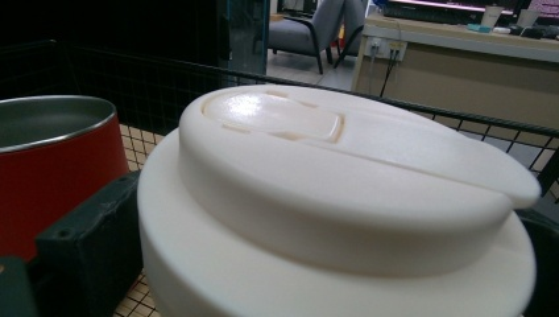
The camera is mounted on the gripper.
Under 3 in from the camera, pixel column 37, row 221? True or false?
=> false
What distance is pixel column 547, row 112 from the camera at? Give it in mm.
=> 1180 mm
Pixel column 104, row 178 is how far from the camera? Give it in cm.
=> 15.6 cm
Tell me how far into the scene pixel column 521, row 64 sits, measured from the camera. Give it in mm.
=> 1130 mm
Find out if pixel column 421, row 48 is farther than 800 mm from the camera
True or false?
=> true
